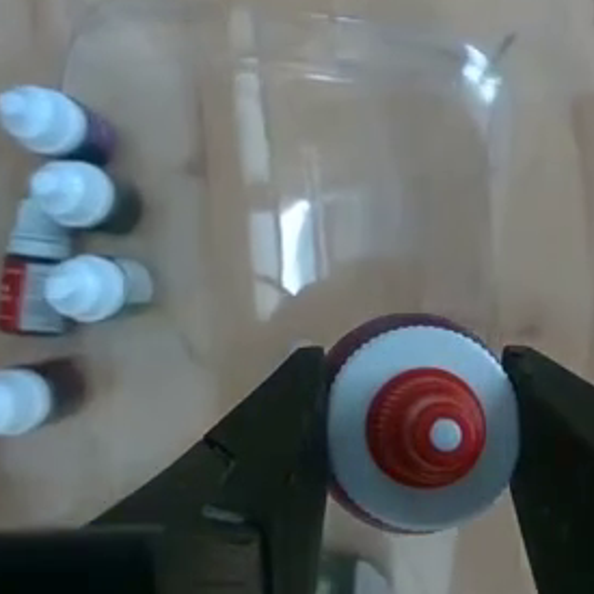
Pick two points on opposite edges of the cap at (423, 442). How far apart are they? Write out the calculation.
True span ≈ 2.9 cm
Opposite edges: (423, 316), (423, 532)
Span in the image = 532 - 316 = 216 px
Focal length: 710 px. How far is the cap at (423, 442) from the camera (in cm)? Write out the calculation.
Distance from the camera = focal length · true span / span in the image = 710 · 2.9 / 216 = 9.5 cm
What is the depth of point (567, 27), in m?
0.23
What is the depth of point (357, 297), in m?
0.23
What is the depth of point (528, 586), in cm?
22.0
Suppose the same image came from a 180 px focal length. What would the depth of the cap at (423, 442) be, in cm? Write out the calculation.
Distance from the camera = focal length · true span / span in the image = 180 · 2.9 / 216 = 2.4 cm
